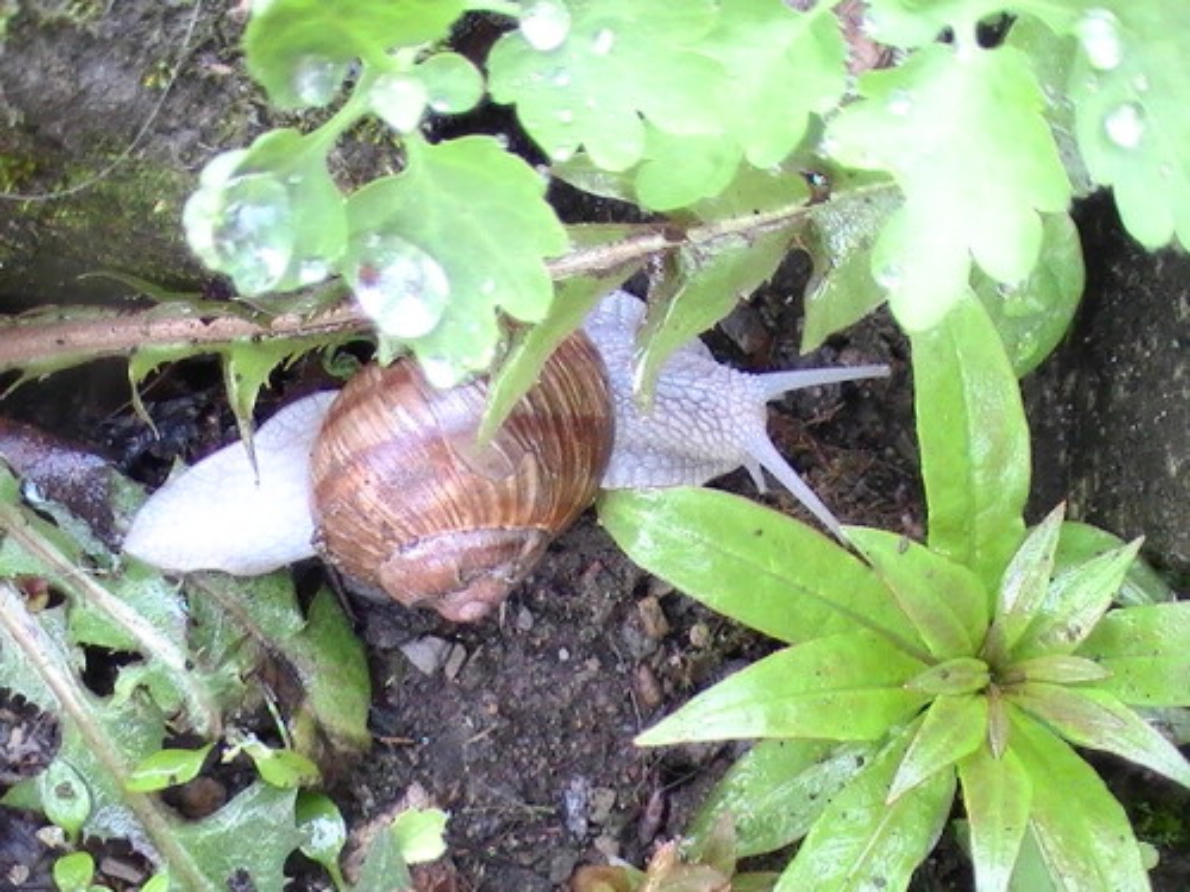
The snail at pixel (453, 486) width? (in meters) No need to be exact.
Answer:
0.03
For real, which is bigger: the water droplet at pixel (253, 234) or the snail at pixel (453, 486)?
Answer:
snail
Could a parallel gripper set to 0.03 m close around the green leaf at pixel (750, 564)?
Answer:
Yep.
